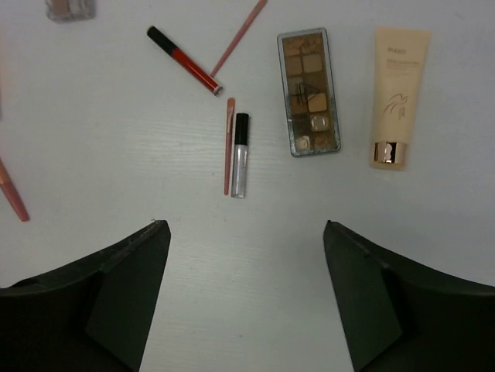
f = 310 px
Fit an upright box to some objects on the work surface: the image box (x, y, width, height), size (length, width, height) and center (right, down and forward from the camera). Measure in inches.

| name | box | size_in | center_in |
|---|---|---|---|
| beige cosmetic tube | [372, 28, 59, 142] | [5.7, 2.0, 1.2] | [5.6, -3.5, 11.8] |

